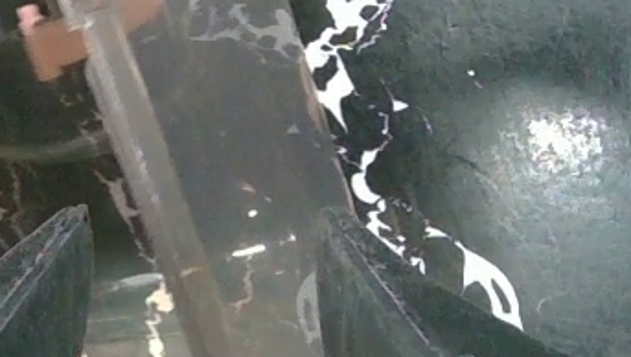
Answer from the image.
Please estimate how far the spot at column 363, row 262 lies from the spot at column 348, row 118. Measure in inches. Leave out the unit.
4.8

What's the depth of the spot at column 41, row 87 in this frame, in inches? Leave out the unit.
10.8

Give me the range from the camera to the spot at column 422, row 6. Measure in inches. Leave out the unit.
8.4

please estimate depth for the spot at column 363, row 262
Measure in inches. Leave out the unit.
4.5

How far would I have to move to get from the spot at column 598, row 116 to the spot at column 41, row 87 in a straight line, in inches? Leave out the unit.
7.2

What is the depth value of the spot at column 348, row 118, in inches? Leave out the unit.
9.2

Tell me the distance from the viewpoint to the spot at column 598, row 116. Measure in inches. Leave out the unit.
8.2

